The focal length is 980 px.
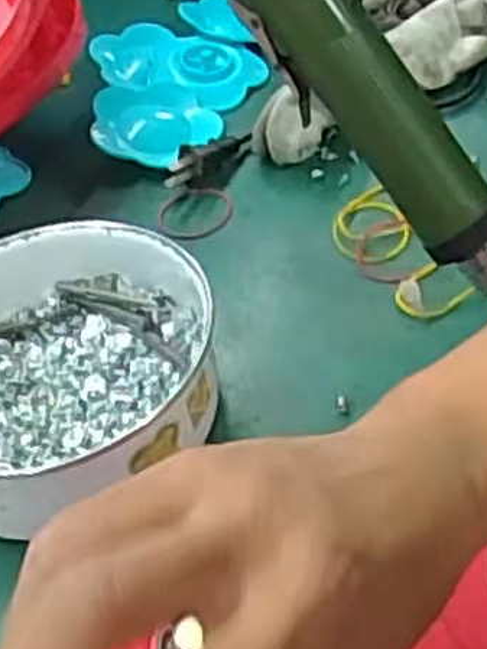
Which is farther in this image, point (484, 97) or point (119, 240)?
point (484, 97)

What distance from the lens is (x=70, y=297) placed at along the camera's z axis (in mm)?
501

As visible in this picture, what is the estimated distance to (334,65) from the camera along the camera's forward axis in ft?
1.394

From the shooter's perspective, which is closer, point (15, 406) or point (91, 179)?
point (15, 406)

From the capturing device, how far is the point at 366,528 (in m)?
0.260

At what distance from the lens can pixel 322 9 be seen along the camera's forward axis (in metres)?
0.408

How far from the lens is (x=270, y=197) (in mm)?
576

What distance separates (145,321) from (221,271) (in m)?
0.071

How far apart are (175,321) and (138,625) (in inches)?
10.21

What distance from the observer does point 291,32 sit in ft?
1.409

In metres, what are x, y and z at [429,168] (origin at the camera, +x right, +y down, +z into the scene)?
(0.086, -0.072, 0.444)

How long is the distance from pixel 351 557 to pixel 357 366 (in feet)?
0.762

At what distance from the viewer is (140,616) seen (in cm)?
22.9

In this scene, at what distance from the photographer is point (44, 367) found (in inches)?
19.27

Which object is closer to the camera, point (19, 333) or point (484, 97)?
point (19, 333)

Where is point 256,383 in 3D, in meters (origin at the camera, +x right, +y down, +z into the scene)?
(0.007, 0.027, 0.478)

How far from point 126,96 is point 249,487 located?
1.368 ft

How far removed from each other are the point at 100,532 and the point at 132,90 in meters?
0.438

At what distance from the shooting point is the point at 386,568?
25.4 cm

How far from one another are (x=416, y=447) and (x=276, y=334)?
0.212 meters

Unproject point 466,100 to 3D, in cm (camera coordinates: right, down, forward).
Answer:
(14.3, -14.4, 61.0)
